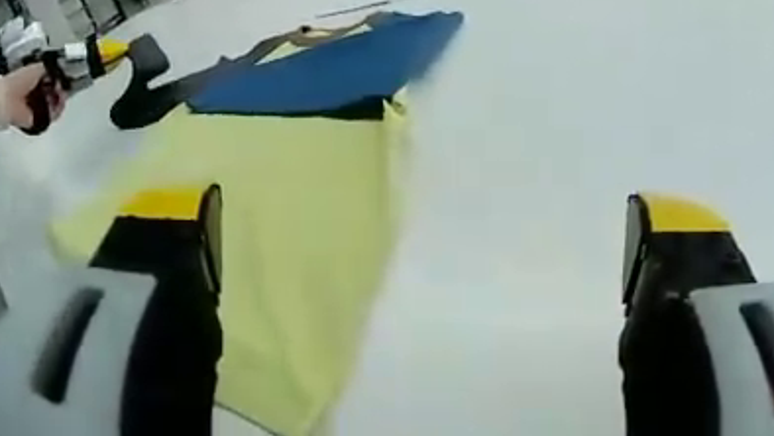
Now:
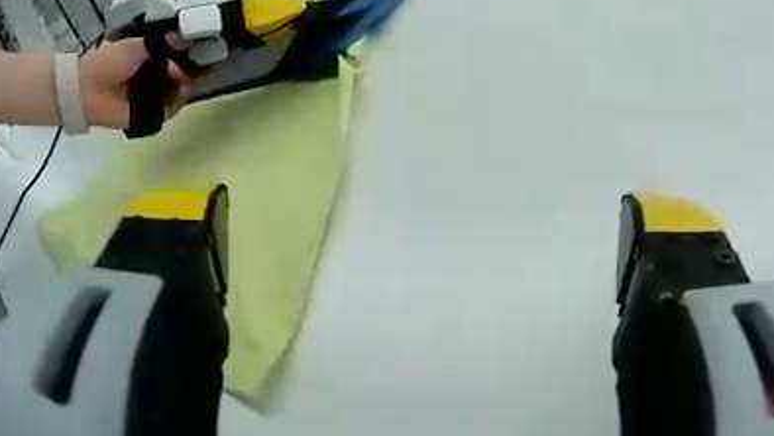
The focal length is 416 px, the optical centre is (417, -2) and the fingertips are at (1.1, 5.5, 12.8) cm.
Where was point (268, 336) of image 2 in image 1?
[317, 389]
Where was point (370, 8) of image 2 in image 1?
[414, 49]
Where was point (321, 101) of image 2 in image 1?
[362, 140]
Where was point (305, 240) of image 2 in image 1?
[354, 278]
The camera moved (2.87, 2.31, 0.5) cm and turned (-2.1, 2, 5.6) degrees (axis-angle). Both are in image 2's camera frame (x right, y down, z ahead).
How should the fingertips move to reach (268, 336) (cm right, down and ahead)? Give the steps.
Same point in image 1: (317, 389)
Lens distortion: too large to triangulate
Depth by eye ≈ 11.8 cm
Right of the camera ≈ -6.0 cm
Down from the camera ≈ 13.7 cm
From the fingertips = (right, down, depth) - fingertips = (-6.0, 13.7, 11.8) - (1.1, 5.5, 12.8) = (-7.1, 8.2, -1.0) cm
Would the fingertips close on that exact spot? no
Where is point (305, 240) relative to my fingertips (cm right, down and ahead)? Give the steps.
Same point in image 1: (354, 278)
Lens distortion: too large to triangulate
Depth by eye ≈ 16.4 cm
Right of the camera ≈ -5.2 cm
Down from the camera ≈ 11.2 cm
From the fingertips = (right, down, depth) - fingertips = (-5.2, 11.2, 16.4) - (1.1, 5.5, 12.8) = (-6.3, 5.7, 3.6) cm
Would the fingertips close on that exact spot? no
